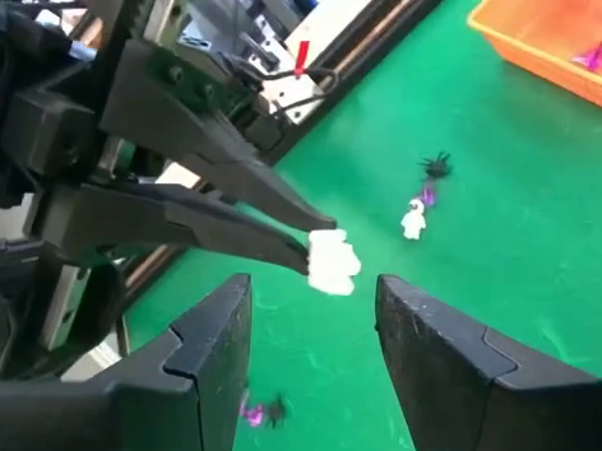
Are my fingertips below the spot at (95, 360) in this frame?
no

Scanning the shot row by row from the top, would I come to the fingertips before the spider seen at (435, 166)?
no

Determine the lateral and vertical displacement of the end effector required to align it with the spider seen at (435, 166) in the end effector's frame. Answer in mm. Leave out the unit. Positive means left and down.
(-130, 27)

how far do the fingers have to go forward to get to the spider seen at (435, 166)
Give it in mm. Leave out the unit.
288

